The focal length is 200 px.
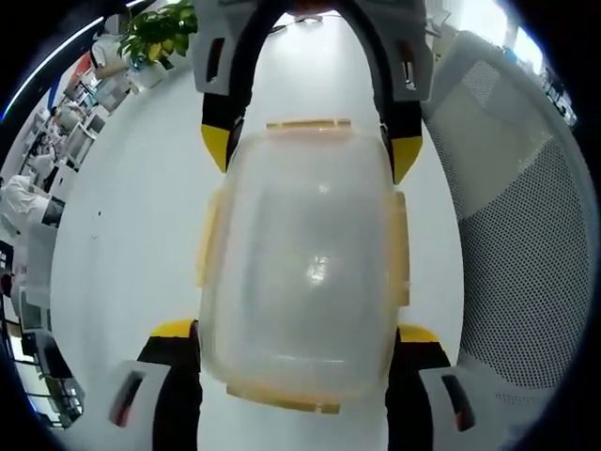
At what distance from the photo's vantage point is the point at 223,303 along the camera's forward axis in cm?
14.6

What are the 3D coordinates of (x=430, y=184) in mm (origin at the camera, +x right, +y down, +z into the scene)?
(143, -52, 177)

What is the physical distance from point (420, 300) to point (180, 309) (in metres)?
0.24

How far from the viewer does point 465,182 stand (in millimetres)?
180

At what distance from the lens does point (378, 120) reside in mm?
213

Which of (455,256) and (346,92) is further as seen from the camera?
(346,92)

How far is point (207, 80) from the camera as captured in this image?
0.249 ft

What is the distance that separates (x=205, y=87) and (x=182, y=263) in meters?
0.18

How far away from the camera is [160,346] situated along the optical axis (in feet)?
0.21

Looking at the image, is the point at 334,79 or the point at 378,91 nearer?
the point at 378,91

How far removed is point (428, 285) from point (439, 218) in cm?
6.8

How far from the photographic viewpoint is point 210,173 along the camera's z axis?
0.23 metres

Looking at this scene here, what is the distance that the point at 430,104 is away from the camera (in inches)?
8.15

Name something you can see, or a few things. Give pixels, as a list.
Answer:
- container (300, 272)

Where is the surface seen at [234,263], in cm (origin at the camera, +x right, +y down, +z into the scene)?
(-5.2, 2.5, 15.6)

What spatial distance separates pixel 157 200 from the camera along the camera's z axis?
232mm

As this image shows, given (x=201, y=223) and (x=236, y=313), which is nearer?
(x=236, y=313)

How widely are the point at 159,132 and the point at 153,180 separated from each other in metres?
0.14
